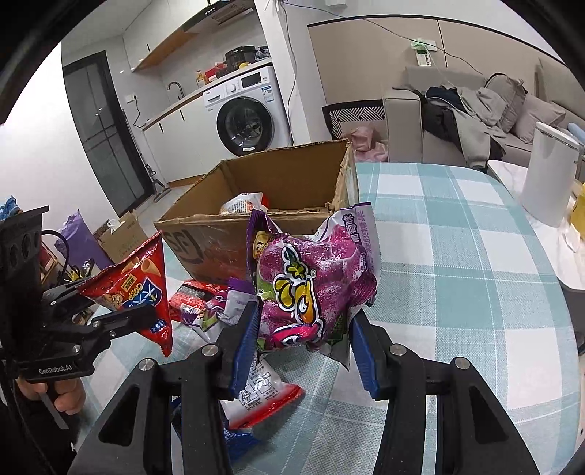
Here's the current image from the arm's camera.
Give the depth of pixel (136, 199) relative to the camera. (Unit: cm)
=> 203.9 cm
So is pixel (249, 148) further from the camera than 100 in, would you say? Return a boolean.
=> false
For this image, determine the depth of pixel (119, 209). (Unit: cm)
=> 185.2 cm
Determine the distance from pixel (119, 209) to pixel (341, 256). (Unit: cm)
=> 276.3 cm
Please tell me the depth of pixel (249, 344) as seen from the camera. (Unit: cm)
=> 9.0 cm
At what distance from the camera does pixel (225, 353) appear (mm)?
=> 76 mm
